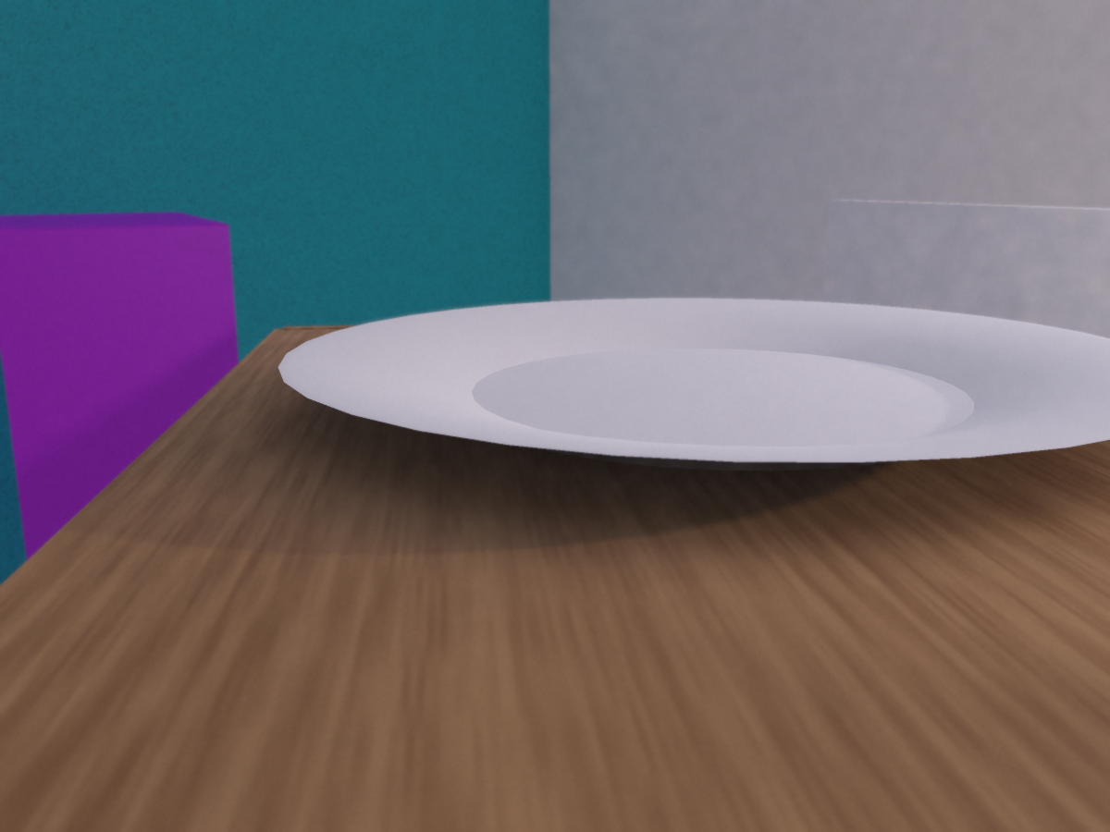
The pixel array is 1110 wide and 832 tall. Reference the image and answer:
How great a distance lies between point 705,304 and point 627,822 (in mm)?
330

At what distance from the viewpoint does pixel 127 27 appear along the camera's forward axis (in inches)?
115.44

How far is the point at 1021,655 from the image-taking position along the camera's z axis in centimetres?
15.1

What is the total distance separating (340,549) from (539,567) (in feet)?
0.124

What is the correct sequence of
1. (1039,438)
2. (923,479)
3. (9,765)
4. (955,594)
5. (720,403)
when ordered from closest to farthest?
(9,765) → (955,594) → (1039,438) → (923,479) → (720,403)

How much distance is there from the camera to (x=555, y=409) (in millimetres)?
290

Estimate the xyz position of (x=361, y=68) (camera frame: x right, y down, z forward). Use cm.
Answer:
(-64.0, -114.7, 348.8)

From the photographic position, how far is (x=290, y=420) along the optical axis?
11.63 inches

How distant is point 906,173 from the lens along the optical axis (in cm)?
315.6

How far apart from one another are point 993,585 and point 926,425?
0.324ft

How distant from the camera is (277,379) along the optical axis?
0.353 metres

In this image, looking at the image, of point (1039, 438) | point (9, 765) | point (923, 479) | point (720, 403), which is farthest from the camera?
point (720, 403)

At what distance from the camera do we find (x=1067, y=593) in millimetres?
173

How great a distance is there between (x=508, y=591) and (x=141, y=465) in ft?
0.391

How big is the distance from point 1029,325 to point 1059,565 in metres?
0.196

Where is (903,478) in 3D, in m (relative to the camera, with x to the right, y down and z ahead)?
(0.078, 0.014, 0.238)

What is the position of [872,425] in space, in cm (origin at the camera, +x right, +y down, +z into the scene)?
(8.1, 0.2, 27.0)

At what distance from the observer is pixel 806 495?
225mm

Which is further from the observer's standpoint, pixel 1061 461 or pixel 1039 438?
pixel 1061 461

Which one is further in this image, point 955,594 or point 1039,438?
point 1039,438

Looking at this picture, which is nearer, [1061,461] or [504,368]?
[1061,461]

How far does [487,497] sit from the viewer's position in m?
0.225

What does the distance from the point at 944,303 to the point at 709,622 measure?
0.958 m
